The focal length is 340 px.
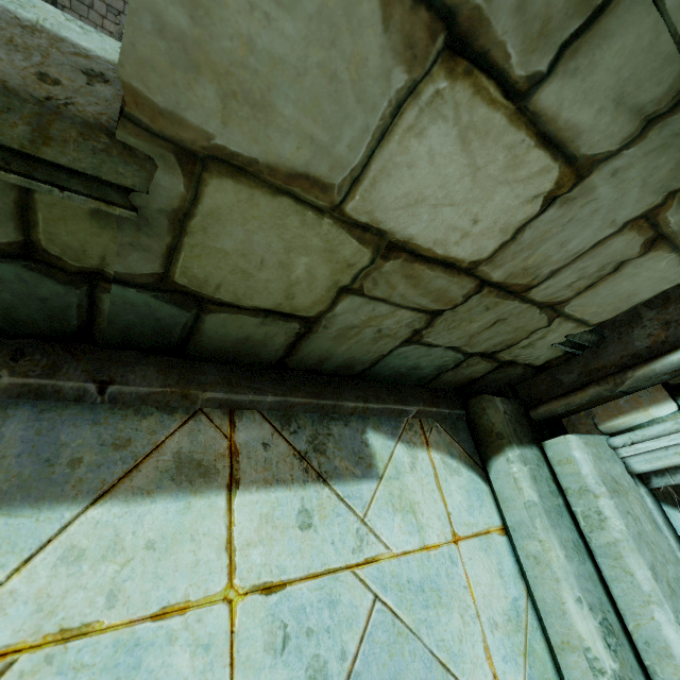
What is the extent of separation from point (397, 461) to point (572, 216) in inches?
48.2

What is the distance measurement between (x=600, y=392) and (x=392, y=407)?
3.71 ft

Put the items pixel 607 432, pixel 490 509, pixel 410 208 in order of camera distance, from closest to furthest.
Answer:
pixel 410 208
pixel 490 509
pixel 607 432

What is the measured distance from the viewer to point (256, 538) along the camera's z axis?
1.14 metres

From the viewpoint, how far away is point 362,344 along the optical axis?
141cm

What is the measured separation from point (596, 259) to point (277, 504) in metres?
1.42

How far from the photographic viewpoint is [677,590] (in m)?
1.59

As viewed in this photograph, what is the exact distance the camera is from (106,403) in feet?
3.63

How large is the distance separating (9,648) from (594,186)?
179 cm

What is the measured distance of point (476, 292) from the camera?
1.22 m

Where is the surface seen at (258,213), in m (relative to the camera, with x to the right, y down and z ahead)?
(-0.19, -0.30, 0.79)

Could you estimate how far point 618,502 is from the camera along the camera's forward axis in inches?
67.6

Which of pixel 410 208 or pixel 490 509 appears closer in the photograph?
pixel 410 208

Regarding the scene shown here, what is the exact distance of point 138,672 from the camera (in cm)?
85

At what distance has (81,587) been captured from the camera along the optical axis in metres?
0.87

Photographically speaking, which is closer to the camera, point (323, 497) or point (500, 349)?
point (323, 497)

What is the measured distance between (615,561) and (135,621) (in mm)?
1984

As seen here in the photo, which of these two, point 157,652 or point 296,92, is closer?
point 296,92

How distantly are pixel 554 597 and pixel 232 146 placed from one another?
211 centimetres

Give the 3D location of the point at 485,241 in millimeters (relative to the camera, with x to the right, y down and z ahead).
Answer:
(426, -289, 999)

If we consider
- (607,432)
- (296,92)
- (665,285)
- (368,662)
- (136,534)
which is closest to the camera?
(296,92)

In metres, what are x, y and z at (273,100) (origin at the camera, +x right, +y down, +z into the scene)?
(-0.12, -0.42, 0.60)

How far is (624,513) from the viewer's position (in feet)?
5.53
